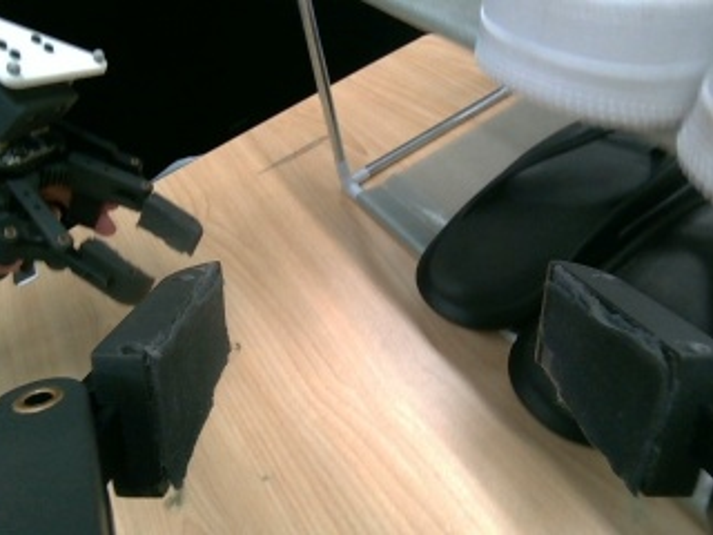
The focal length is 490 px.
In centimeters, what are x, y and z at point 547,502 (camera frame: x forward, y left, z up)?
(27.0, -10.6, -13.1)

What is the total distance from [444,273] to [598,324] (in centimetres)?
24.6

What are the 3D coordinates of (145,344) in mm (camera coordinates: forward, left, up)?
(66, 29, -11)

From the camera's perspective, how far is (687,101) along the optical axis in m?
0.14

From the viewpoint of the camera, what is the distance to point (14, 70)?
0.21m

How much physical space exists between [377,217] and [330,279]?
0.07 m

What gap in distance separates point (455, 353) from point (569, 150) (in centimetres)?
18.3

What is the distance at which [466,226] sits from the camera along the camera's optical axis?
34.7 centimetres

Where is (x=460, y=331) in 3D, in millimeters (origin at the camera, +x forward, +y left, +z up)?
(341, -72, -44)

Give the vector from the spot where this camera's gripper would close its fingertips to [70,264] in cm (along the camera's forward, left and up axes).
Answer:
(12.8, 15.1, 0.8)

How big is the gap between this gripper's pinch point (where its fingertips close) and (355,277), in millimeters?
270

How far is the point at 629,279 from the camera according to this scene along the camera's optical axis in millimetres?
303

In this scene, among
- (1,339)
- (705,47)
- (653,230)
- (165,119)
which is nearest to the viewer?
(705,47)

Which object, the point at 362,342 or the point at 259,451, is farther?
the point at 362,342

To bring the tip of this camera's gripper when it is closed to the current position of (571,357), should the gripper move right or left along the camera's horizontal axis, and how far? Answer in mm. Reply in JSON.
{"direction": "right", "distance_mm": 33}

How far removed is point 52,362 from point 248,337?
16.4cm

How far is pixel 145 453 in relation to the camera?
0.07 meters

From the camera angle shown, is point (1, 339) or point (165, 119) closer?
point (1, 339)

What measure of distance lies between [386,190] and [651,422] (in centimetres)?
36.8

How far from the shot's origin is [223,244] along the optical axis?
1.402 ft

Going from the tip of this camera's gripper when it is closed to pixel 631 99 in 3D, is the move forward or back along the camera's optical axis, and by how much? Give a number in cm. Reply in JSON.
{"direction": "forward", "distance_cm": 2.6}

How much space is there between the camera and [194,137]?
1.22 metres

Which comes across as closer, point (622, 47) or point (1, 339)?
point (622, 47)

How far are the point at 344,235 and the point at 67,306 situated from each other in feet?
0.81

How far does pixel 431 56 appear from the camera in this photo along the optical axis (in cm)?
55.2

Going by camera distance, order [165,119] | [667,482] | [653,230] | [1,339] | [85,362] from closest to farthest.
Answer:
[667,482] < [653,230] < [85,362] < [1,339] < [165,119]

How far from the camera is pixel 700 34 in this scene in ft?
0.41
